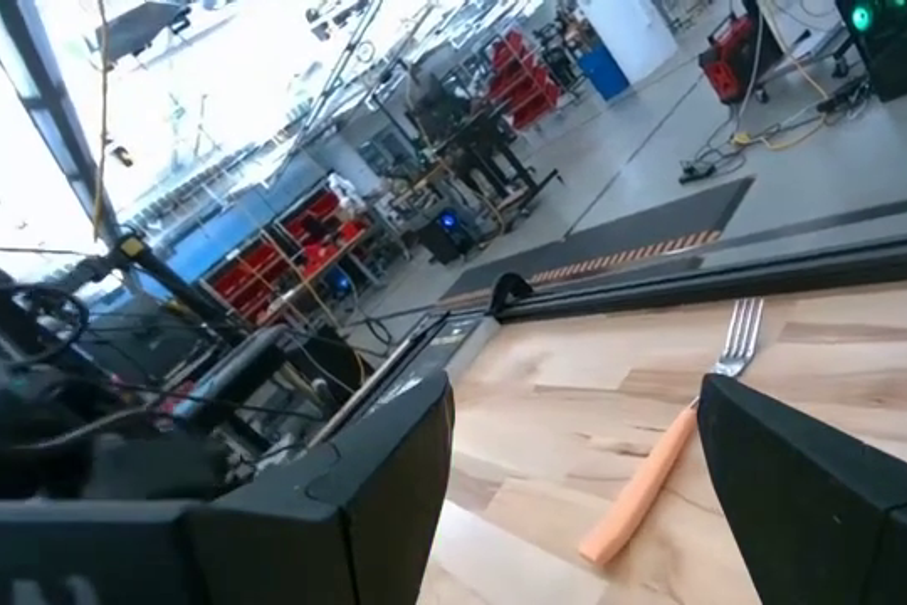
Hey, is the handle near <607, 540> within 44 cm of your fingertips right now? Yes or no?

yes

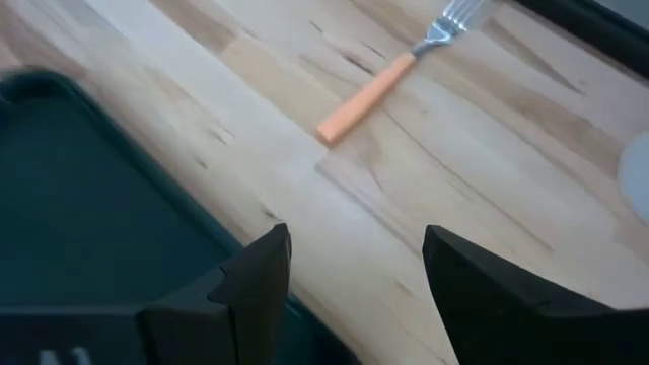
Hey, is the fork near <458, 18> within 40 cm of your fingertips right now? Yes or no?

yes

